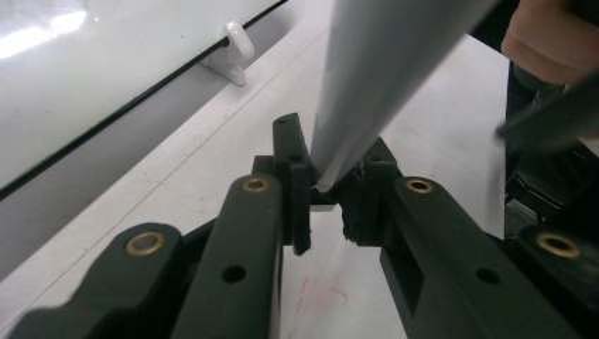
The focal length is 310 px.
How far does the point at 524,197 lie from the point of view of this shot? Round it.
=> 0.77 meters
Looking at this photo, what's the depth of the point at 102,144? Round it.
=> 0.15 meters
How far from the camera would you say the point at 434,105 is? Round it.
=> 0.29 meters
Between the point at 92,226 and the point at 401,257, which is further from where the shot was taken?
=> the point at 92,226
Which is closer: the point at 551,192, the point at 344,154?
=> the point at 344,154
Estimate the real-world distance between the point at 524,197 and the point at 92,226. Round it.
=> 0.92 meters
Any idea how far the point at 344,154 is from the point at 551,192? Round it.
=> 0.97 meters
